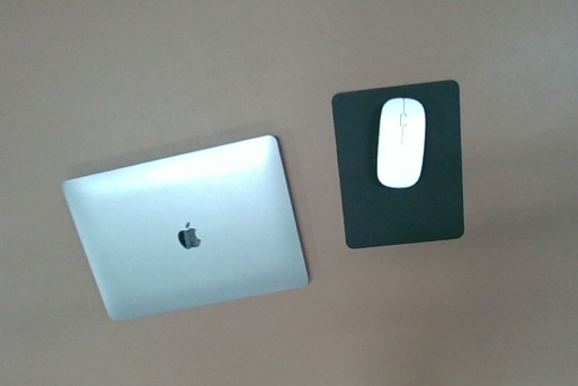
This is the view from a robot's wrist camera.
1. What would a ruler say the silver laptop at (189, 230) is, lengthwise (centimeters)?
30.5
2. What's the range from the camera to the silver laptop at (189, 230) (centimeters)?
60.7
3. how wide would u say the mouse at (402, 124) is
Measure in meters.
0.057
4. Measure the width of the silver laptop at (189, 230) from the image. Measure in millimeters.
209
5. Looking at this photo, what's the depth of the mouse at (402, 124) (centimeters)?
54.7
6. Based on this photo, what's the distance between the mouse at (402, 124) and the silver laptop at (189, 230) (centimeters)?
32.0
